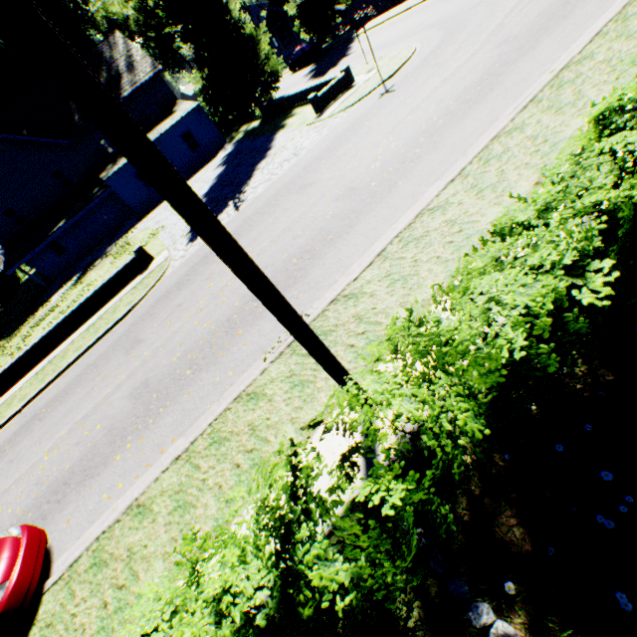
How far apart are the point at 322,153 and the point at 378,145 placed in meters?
3.15

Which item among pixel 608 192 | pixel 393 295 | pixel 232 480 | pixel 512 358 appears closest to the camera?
pixel 512 358

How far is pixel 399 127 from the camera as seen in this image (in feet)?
35.2

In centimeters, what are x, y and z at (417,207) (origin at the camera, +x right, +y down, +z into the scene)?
(227, -255, 731)

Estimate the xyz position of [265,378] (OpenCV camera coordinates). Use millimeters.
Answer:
(-1016, 1148, 6074)

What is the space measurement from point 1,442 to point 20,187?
2578 cm

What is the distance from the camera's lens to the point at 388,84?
1458 centimetres

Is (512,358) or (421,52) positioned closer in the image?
(512,358)

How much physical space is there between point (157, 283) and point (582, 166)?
543 inches

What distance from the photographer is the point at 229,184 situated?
59.3 ft

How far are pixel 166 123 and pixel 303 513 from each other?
33.2 meters

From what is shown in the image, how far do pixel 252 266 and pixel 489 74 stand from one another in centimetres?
1156

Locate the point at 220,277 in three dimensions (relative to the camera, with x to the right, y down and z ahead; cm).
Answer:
(-320, -135, 1041)

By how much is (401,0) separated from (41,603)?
135ft

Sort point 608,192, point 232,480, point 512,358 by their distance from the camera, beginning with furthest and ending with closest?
1. point 232,480
2. point 608,192
3. point 512,358

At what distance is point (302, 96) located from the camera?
70.6ft

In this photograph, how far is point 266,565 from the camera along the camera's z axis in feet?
7.52

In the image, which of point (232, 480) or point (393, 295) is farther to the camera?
point (393, 295)

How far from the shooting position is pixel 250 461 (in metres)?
5.03

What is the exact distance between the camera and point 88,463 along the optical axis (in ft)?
24.6

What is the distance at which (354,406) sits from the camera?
10.3 ft

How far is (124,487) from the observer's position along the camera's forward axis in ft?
20.8

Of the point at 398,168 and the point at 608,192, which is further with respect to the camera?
the point at 398,168
